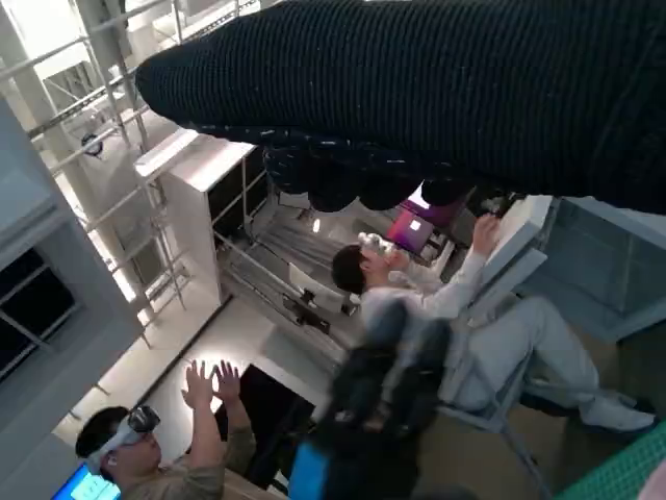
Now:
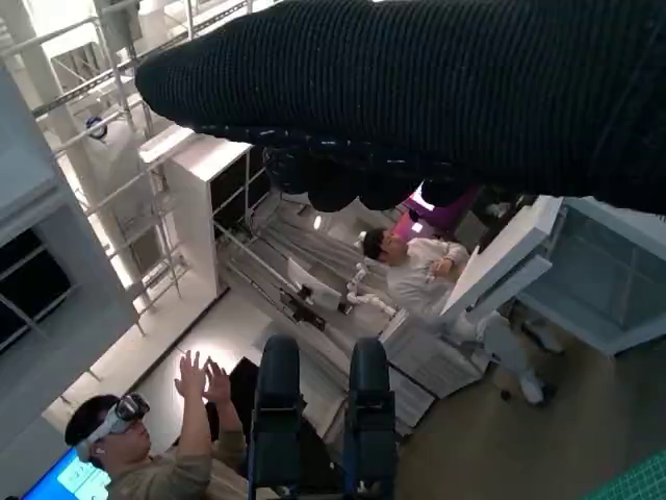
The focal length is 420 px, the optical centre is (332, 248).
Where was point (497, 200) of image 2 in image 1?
[492, 195]
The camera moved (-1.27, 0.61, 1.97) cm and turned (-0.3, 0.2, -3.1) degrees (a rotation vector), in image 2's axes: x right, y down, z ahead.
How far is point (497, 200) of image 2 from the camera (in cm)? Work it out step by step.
Same point in image 1: (492, 195)
Lens distortion: small
Corrected for the turn = (492, 195) rotated by (0.3, -0.2, 3.1) degrees = (493, 202)
Disparity in x = 493 - 497 = -4 px, too small to triangulate
Depth ≈ 189.2 cm
